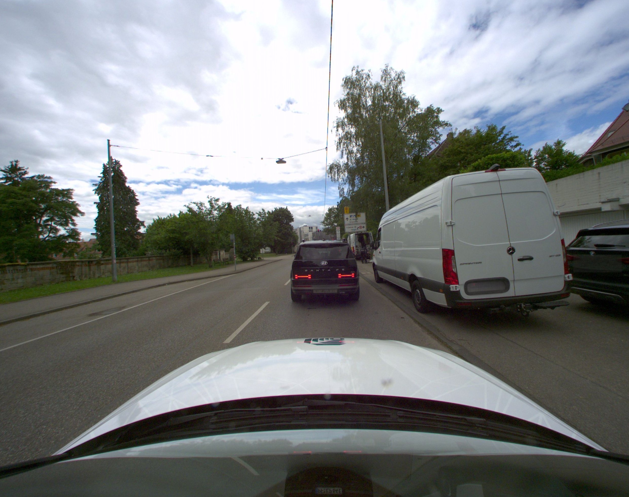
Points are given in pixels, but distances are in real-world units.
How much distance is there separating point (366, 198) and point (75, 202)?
4877 cm

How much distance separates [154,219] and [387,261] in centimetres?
3207

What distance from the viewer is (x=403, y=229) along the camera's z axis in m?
5.93

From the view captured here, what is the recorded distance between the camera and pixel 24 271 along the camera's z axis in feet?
42.6

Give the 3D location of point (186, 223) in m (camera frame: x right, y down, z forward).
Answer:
(-12.90, -2.51, 25.27)

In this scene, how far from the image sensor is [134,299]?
9.67 meters

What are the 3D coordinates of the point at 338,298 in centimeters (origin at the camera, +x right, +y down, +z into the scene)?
(67, 136, 680)

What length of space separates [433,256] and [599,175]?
333 inches

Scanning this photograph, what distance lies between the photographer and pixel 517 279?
12.6ft

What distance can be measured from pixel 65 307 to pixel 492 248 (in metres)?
12.3

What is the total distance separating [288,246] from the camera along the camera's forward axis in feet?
203

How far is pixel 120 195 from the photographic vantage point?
44886mm

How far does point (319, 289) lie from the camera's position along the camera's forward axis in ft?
20.4

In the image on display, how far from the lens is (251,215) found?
113ft

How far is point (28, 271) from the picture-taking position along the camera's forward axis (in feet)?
43.3

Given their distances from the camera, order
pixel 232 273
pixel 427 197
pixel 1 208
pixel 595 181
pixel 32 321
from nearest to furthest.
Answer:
1. pixel 427 197
2. pixel 32 321
3. pixel 595 181
4. pixel 232 273
5. pixel 1 208

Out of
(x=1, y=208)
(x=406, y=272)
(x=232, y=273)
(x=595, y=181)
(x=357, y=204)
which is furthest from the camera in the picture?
(x=1, y=208)

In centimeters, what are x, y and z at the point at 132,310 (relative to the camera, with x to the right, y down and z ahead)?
(-554, 185, 772)

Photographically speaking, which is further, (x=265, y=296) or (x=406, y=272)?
(x=265, y=296)

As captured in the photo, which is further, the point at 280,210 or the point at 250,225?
the point at 280,210

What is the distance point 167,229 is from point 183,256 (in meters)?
6.35

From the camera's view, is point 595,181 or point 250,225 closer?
point 595,181

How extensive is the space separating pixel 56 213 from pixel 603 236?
56.0 m
